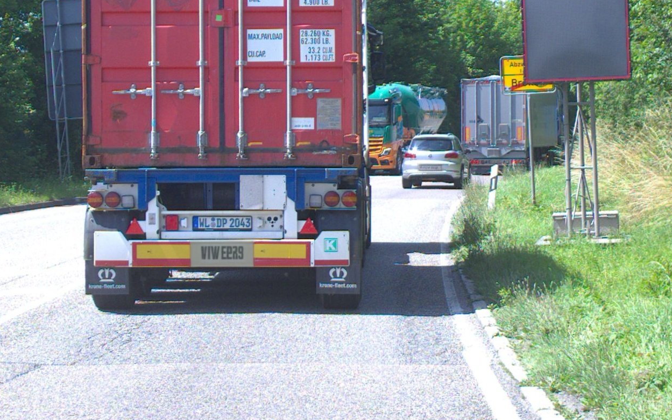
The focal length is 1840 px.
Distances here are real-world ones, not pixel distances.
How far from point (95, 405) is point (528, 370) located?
3.13 metres

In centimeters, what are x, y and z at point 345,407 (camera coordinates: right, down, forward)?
(5, 111, 1046)

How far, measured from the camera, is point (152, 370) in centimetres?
1211

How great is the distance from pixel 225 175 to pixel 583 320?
7492 mm

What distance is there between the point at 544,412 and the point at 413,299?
7.44 meters

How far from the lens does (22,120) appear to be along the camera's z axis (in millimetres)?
49550

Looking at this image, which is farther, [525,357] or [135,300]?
[135,300]

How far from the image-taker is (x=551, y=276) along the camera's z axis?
1735 cm

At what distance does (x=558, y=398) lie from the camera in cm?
1085

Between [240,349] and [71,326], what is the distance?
2.15 metres

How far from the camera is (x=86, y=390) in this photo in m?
11.2

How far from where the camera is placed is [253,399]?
10672mm

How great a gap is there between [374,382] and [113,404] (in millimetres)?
1812

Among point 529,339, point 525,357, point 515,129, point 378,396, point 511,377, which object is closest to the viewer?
point 378,396

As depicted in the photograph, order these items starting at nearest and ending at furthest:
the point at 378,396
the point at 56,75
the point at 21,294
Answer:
the point at 378,396
the point at 21,294
the point at 56,75

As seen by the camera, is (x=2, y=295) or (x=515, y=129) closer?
(x=2, y=295)

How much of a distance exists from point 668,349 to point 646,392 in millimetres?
847

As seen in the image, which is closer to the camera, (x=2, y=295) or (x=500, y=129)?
(x=2, y=295)

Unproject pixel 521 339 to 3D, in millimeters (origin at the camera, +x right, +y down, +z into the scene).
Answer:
(1384, 958, 13861)

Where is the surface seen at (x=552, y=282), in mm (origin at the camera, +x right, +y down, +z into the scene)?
(1972, 659, 16900)

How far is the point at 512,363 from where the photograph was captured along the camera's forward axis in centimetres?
1278

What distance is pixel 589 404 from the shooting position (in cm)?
1061

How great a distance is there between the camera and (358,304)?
15.5m
